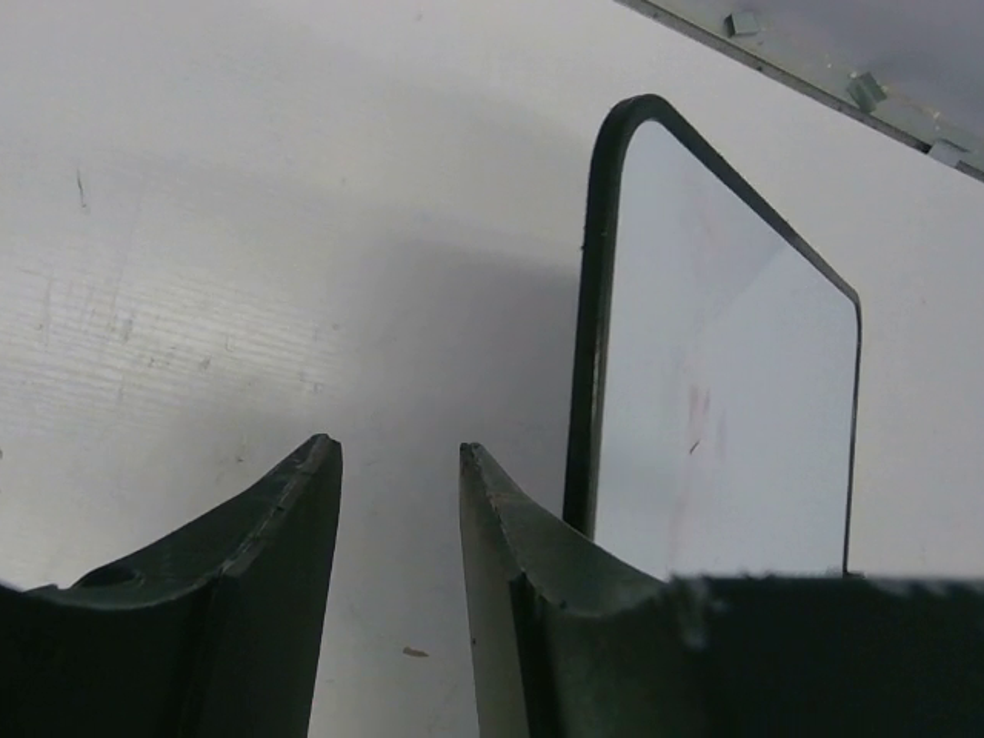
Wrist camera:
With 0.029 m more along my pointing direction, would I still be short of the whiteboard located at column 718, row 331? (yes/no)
yes
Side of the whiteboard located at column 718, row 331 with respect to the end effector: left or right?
right
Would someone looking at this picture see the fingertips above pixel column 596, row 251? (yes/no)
no
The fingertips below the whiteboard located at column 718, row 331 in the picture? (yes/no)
yes
